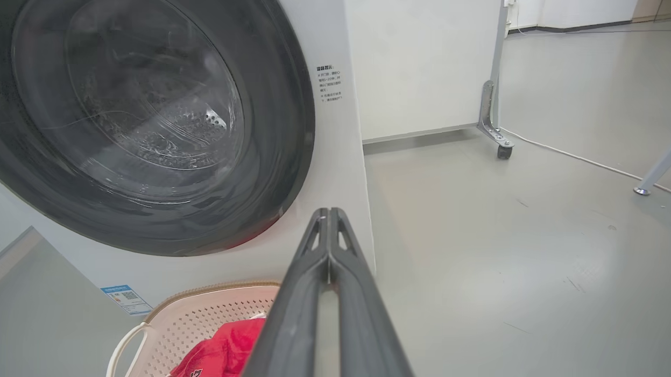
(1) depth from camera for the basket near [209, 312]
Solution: It's 495 mm away.
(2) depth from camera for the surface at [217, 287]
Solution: It's 478 mm away.
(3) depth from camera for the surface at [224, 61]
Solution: It's 315 mm away.
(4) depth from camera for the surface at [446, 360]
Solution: It's 436 mm away.
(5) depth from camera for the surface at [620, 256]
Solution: It's 514 mm away.
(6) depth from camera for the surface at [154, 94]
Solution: It's 376 mm away.
